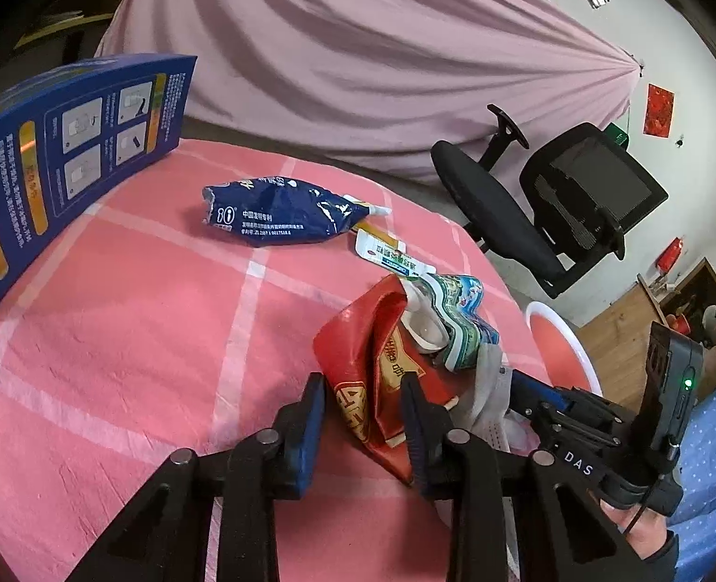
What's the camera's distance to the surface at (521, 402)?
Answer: 17.3cm
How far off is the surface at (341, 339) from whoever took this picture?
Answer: 11.6cm
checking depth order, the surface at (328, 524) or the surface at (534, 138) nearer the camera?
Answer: The surface at (328, 524)
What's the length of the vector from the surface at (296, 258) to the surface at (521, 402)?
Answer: 18.6cm
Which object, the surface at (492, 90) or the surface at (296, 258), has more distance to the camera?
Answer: The surface at (492, 90)
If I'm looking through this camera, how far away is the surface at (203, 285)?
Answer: 13.1cm
